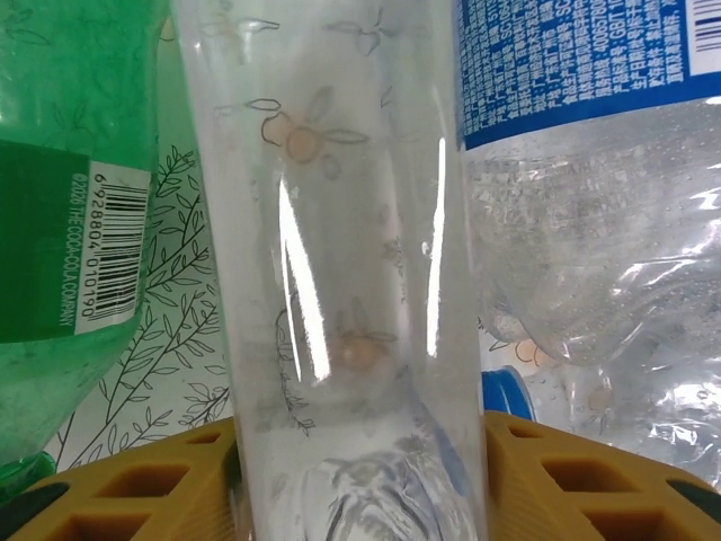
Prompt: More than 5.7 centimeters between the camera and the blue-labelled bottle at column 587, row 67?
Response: Yes

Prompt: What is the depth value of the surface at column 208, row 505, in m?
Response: 0.066 meters

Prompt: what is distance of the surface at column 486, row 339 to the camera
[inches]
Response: 5.3 inches

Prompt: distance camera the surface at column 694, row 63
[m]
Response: 0.070 meters

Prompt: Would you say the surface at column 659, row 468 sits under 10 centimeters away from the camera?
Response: Yes

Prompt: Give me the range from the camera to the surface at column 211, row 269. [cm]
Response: 12.4 centimeters

